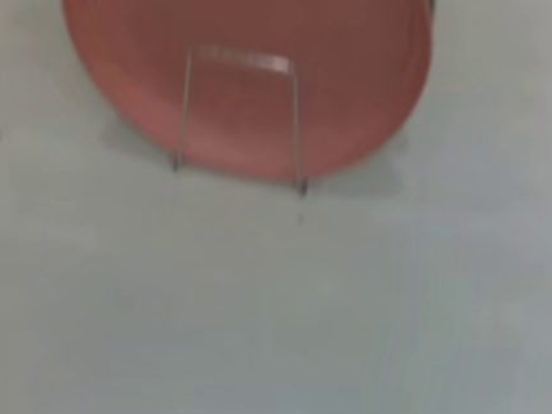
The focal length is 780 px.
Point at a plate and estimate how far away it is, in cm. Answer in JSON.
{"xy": [360, 78], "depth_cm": 48.2}
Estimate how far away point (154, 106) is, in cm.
49.7
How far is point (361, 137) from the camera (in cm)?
49.3
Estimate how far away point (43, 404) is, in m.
0.434
